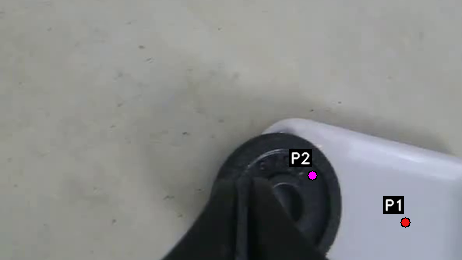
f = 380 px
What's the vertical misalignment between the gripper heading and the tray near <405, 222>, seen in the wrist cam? 11.3cm down
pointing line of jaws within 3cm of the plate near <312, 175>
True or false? false
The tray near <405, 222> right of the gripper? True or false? true
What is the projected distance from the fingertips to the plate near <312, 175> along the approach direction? 12.0cm
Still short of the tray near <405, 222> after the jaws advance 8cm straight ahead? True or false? true
